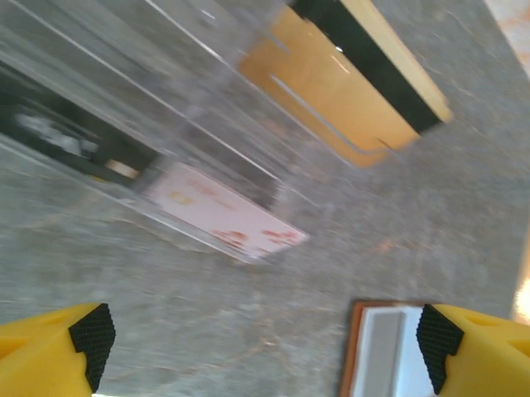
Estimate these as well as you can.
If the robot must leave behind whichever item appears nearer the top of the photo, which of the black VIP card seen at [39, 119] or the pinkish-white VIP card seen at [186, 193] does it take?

the pinkish-white VIP card

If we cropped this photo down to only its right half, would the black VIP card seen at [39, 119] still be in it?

no

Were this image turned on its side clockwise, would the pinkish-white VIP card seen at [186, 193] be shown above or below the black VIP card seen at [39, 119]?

below

